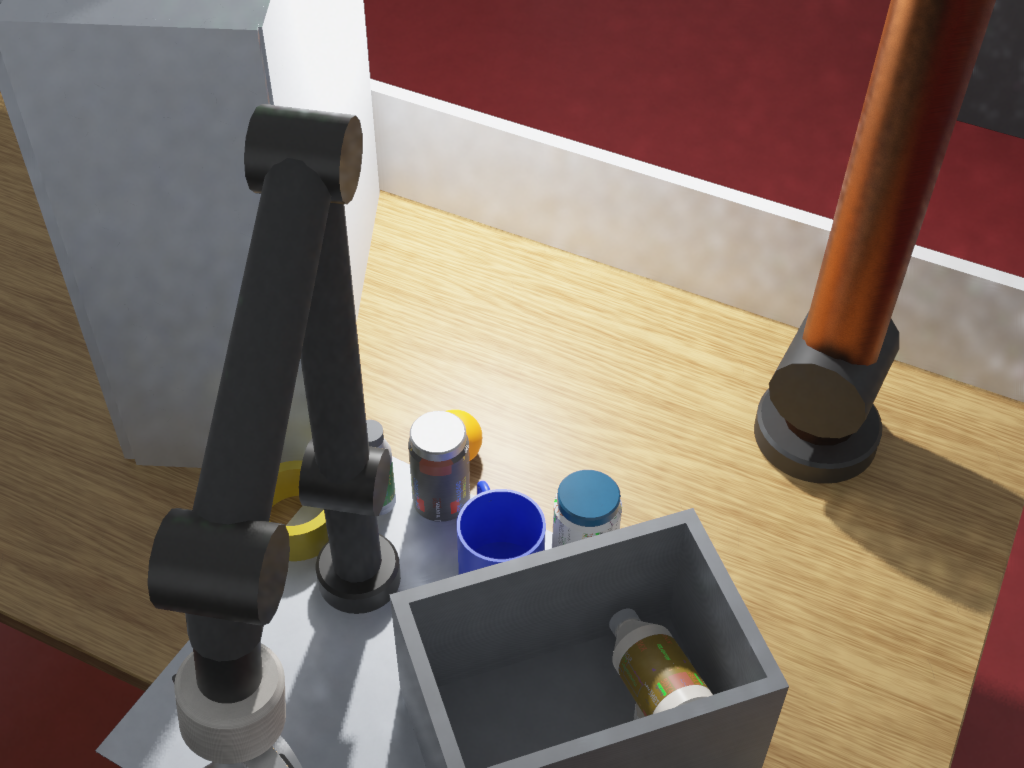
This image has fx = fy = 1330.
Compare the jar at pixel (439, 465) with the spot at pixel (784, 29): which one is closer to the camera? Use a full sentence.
Of the jar at pixel (439, 465) and the spot at pixel (784, 29), the camera is closer to the jar at pixel (439, 465).
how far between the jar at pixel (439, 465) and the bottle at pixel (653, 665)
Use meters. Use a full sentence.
The jar at pixel (439, 465) and the bottle at pixel (653, 665) are 0.31 m apart.
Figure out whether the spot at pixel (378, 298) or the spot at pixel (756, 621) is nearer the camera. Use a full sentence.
Weighing the spot at pixel (756, 621) against the spot at pixel (378, 298) for camera distance, the nearer is the spot at pixel (756, 621).
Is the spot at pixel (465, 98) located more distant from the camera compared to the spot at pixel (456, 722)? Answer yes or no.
Yes.
